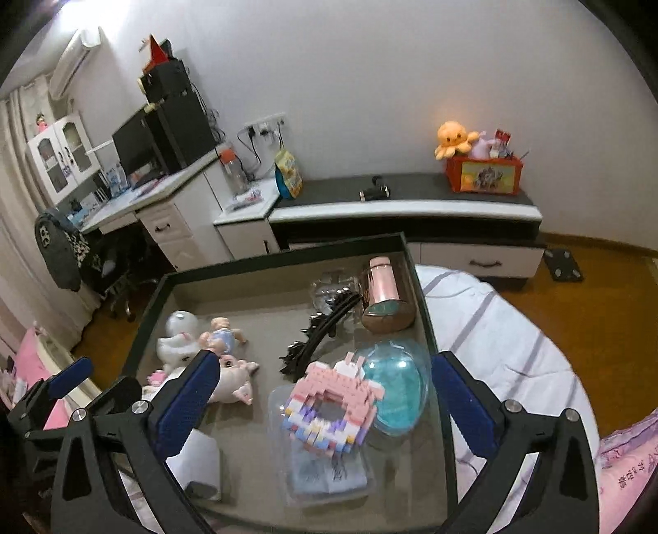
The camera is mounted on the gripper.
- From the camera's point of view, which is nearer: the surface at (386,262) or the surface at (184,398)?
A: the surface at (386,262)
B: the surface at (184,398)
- B: the surface at (184,398)
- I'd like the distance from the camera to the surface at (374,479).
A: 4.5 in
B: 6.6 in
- A: 4.5 in
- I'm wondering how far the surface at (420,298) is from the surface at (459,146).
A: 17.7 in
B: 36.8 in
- B: 36.8 in
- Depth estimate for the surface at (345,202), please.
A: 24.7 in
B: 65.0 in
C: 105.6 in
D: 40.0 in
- D: 40.0 in
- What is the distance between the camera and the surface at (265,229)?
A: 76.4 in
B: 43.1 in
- B: 43.1 in
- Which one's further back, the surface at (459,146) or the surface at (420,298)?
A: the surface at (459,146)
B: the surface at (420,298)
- A: the surface at (459,146)
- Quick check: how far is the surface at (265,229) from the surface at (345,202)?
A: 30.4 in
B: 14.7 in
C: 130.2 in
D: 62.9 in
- B: 14.7 in
